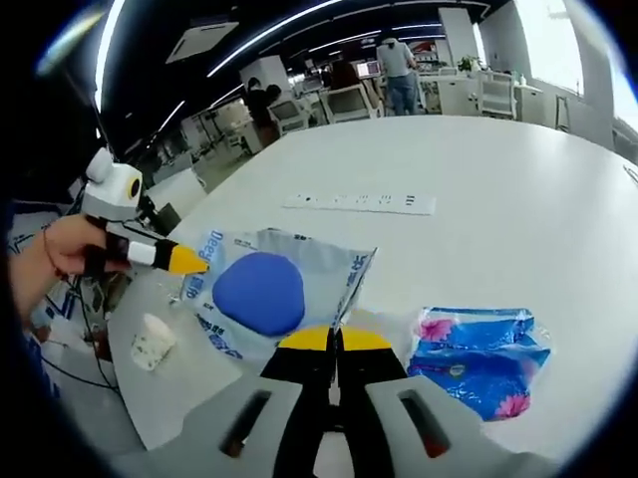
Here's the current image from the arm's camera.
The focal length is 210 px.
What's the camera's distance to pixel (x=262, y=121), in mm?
3086 mm
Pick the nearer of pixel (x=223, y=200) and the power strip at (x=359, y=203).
The power strip at (x=359, y=203)
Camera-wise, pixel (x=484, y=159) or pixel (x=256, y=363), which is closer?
Pixel (x=256, y=363)
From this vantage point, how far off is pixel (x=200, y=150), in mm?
4229 mm
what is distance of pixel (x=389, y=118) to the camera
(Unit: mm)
743 mm
